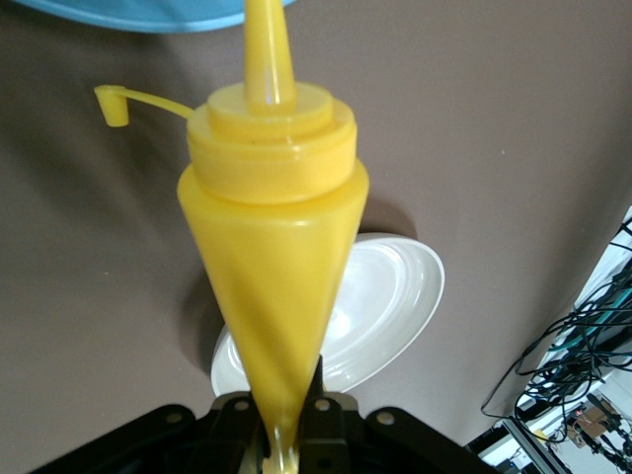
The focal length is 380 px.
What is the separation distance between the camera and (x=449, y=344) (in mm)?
499

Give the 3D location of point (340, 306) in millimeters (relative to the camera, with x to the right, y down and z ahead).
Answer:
(18, 56, 314)

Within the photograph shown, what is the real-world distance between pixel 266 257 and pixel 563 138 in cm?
33.4

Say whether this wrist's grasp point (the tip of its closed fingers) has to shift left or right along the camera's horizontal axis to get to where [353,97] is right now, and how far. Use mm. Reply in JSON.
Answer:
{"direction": "right", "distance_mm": 29}

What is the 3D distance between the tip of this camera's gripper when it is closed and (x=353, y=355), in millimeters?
217

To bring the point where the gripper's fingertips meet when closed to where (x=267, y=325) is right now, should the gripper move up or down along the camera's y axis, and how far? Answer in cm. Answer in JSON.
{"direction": "up", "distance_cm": 3.7}

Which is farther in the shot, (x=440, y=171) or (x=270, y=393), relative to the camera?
(x=440, y=171)

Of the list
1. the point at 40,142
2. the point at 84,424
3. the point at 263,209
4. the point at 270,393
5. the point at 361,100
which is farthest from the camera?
the point at 84,424

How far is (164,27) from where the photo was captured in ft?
0.417

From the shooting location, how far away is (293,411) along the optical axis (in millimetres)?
119

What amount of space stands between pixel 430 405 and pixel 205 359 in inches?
18.88

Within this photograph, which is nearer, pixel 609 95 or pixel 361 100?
pixel 361 100

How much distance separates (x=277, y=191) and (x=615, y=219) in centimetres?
57.1

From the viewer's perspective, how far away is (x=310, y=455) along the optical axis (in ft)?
0.292

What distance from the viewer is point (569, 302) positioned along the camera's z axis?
636 mm

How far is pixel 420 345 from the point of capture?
0.458 meters

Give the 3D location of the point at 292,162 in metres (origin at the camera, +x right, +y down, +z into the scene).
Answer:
(-0.005, -0.016, 0.081)

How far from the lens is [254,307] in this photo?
0.096m

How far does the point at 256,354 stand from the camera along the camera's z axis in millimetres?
106

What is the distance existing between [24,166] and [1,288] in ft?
0.228

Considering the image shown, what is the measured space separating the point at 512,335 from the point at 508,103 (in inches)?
17.78

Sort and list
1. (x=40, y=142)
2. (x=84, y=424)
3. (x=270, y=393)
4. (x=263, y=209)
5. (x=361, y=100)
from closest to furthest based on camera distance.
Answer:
(x=263, y=209), (x=270, y=393), (x=40, y=142), (x=361, y=100), (x=84, y=424)

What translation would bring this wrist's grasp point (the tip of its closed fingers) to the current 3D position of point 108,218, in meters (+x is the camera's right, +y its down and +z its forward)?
(-0.093, -0.070, 0.023)

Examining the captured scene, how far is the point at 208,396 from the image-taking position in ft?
1.056

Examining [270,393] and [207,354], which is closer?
[270,393]

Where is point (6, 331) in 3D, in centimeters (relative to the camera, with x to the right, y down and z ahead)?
(-16.5, 4.9, 20.0)

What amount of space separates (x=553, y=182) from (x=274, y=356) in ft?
1.172
